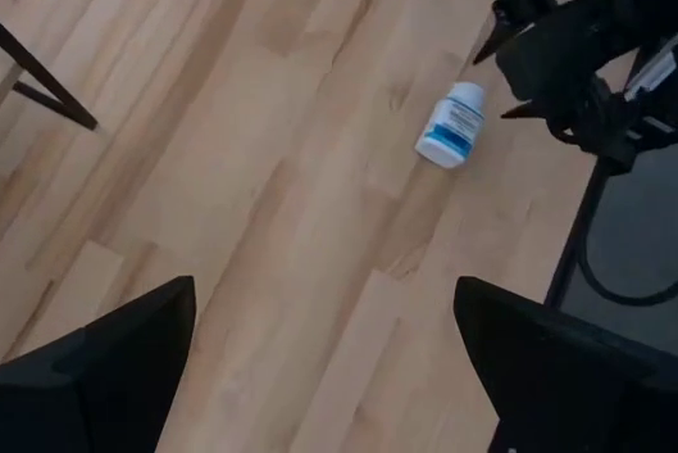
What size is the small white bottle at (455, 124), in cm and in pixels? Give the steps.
Physical size ≈ 9.2 cm
Opposite edges: (436, 163), (475, 85)
Size in the image = sqrt((475 - 436)^2 + (163 - 85)^2) = 87 px
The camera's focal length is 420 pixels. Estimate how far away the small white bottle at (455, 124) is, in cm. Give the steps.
Distance from the camera = focal length * physical size / size in the image = 420 * 9.2 / 87 = 44.4 cm
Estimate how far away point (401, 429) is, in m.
0.432
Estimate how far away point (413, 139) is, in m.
0.468
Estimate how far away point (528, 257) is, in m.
0.471
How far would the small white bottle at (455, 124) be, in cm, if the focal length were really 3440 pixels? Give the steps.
Distance from the camera = focal length * physical size / size in the image = 3440 * 9.2 / 87 = 363.8 cm
